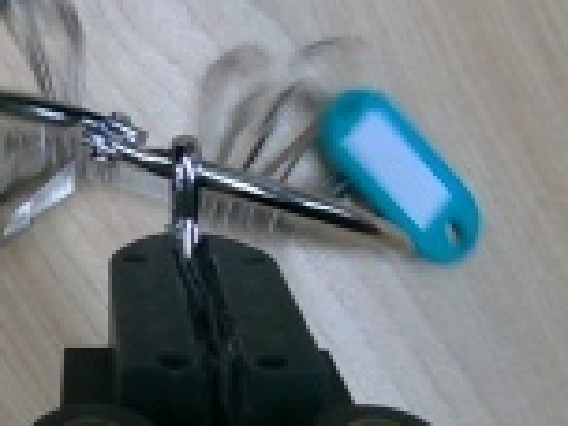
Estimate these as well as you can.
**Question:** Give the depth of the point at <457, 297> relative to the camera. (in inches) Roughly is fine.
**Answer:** 8 in

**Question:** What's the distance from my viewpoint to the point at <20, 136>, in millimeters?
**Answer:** 181 mm

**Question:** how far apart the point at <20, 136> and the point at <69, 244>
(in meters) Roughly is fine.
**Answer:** 0.03 m

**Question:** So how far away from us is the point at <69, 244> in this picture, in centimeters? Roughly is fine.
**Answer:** 18 cm

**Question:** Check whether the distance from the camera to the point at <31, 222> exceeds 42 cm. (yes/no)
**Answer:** no

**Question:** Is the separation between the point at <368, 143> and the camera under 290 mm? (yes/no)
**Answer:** yes

